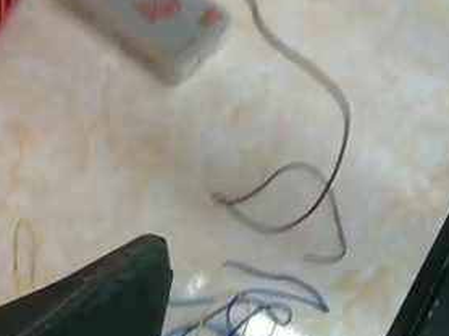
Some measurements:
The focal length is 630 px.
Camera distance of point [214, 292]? 16.2 inches
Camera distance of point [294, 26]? 20.5 inches
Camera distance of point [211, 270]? 16.5 inches
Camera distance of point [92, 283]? 4.5 inches
